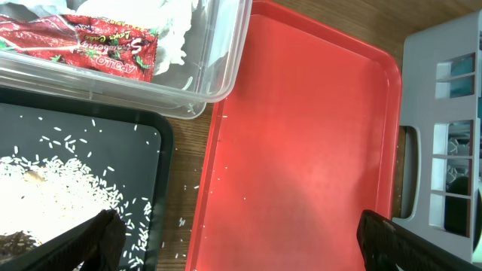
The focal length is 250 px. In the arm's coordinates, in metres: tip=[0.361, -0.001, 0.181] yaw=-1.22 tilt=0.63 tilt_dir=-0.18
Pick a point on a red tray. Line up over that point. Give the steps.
Red tray: at (300, 160)
Spot straight below the gripper: (181, 178)
Gap right in the picture: about 0.157 m
Gap up in the picture: about 0.020 m
Picture right, in the arm's axes = (cos(yaw), sin(yaw)) = (cos(-1.22), sin(-1.22)) = (0.344, -0.939)
Picture up, in the arm's axes = (-sin(yaw), cos(yaw)) = (0.939, 0.344)
Move = gap right * picture right + gap up * picture up = 0.157 * (0.344, -0.939) + 0.020 * (0.939, 0.344) = (0.073, -0.141) m
New position = tip + move = (0.361, -0.001) + (0.073, -0.141) = (0.434, -0.142) m
Distance to move = sqrt(0.073^2 + (-0.141)^2) = 0.159 m
Lined up before moving (within 0.02 m)? 0.159 >= 0.02, so no
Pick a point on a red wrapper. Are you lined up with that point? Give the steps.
Red wrapper: at (108, 46)
Spot straight below the gripper: (181, 178)
Gap right in the picture: about -0.074 m
Gap up in the picture: about 0.125 m
Picture right, in the arm's axes = (cos(yaw), sin(yaw)) = (cos(-1.22), sin(-1.22)) = (0.344, -0.939)
Picture up, in the arm's axes = (-sin(yaw), cos(yaw)) = (0.939, 0.344)
Move = gap right * picture right + gap up * picture up = -0.074 * (0.344, -0.939) + 0.125 * (0.939, 0.344) = (0.092, 0.112) m
New position = tip + move = (0.361, -0.001) + (0.092, 0.112) = (0.453, 0.111) m
Distance to move = sqrt(0.092^2 + 0.112^2) = 0.145 m
Lined up (within 0.02 m)? 0.145 >= 0.02, so no
